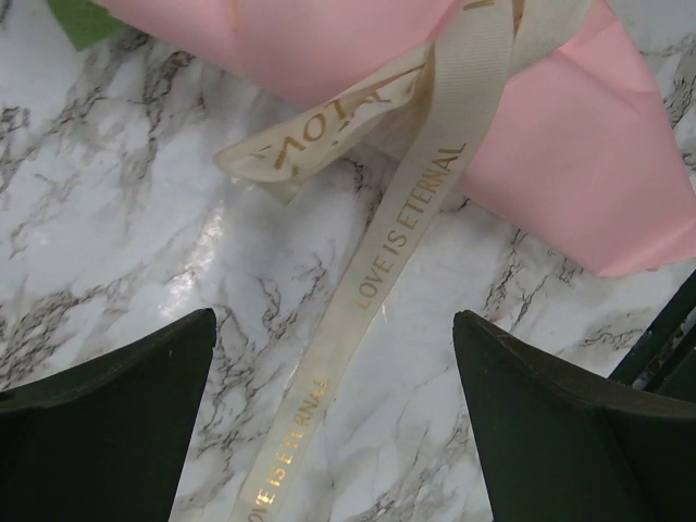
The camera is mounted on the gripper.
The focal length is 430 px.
Prompt: farther from camera: pixel (372, 36) or pixel (671, 185)? Answer in a sentence.
Response: That's pixel (671, 185).

Prompt: farther from camera: pixel (516, 44) or pixel (463, 263)? Answer in a sentence.
Response: That's pixel (463, 263).

Prompt: farther from camera: pixel (227, 346) or pixel (661, 362)? Answer in a sentence.
Response: That's pixel (661, 362).

